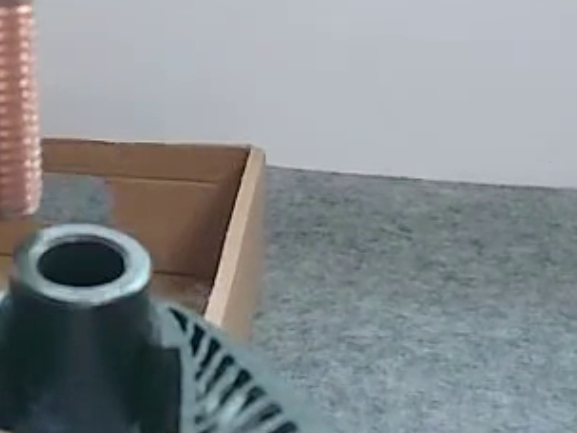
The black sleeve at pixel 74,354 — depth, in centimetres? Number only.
10.5
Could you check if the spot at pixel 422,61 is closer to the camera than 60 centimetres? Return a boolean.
True
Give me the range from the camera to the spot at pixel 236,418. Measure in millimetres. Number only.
97
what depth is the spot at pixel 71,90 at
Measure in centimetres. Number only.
47.1
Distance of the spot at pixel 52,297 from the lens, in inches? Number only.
4.0
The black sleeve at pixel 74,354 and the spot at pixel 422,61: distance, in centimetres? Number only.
35.5
